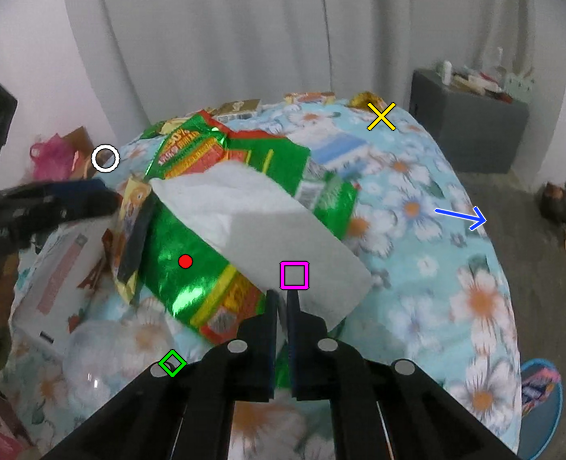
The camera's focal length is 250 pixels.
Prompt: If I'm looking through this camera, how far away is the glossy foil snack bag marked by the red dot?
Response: 17.6 cm

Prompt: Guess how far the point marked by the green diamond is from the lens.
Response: 14.0 cm

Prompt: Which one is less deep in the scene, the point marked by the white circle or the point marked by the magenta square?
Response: The point marked by the magenta square

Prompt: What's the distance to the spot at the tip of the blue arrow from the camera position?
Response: 75.5 cm

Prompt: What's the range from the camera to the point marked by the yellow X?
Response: 33.3 cm

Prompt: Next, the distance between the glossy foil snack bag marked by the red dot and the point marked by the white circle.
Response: 101.3 cm

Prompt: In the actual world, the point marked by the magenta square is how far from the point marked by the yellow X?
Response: 31.5 cm

